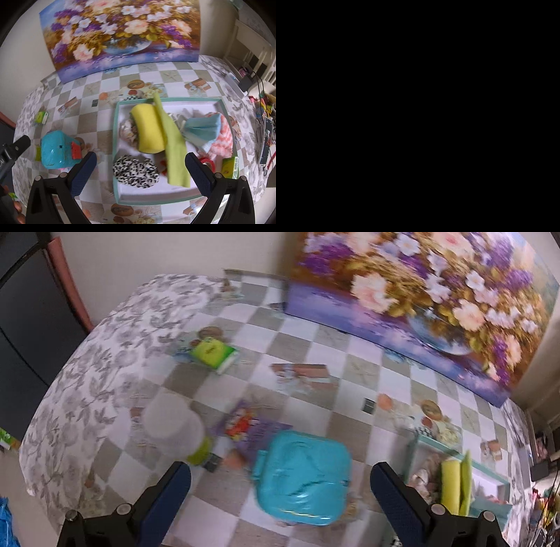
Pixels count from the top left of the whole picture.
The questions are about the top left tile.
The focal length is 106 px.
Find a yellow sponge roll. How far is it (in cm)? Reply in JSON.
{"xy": [146, 127], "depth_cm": 18.7}
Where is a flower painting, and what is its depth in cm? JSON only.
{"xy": [120, 34], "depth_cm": 25.5}
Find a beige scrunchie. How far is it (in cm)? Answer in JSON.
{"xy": [126, 131], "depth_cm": 22.1}
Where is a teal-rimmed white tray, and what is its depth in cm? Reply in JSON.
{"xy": [116, 138], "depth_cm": 22.5}
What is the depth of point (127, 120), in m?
0.235
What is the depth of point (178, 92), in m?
0.282
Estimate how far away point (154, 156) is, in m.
0.217
